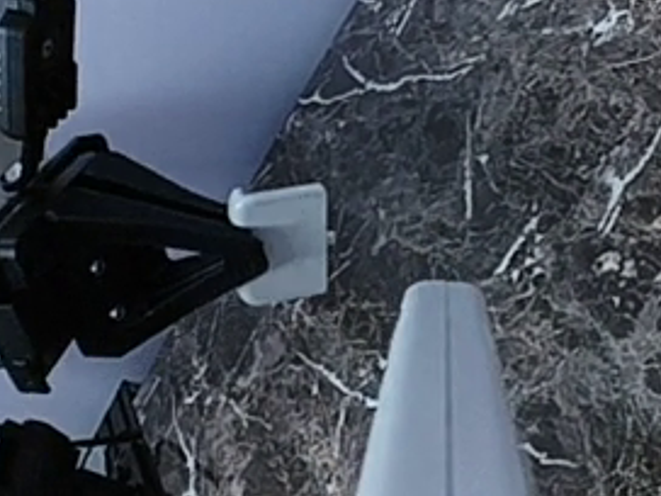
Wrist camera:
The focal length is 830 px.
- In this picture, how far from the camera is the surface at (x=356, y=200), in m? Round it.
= 0.62
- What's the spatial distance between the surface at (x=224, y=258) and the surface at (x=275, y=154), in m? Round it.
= 0.51
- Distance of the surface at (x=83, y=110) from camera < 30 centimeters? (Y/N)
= N
